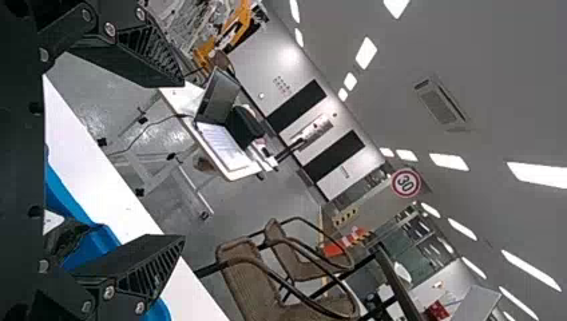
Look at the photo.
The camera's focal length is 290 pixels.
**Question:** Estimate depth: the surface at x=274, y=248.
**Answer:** 172.4 centimeters

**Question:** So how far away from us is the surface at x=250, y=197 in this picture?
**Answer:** 374.3 centimeters

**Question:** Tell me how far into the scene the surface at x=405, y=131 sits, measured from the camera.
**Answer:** 609.8 centimeters

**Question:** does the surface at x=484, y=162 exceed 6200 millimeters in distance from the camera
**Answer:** nope

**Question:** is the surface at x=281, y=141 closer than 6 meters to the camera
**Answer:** nope

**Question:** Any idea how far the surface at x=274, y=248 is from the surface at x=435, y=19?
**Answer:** 274.2 centimeters

